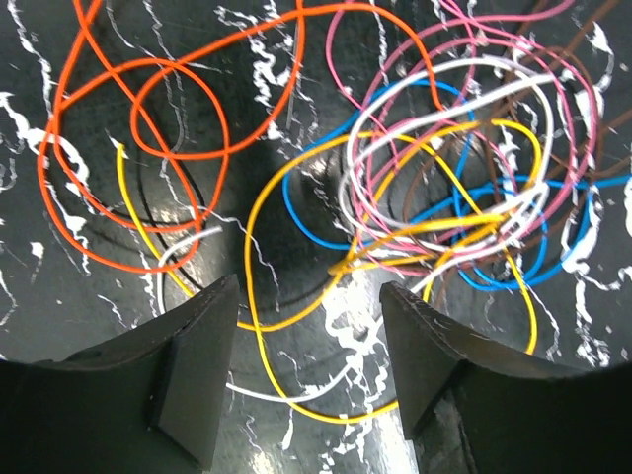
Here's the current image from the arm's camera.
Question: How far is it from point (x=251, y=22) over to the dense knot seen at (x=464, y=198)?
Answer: 12.6 cm.

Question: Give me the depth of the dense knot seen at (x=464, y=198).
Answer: 18.8 cm.

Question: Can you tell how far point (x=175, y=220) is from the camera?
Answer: 17.5 cm.

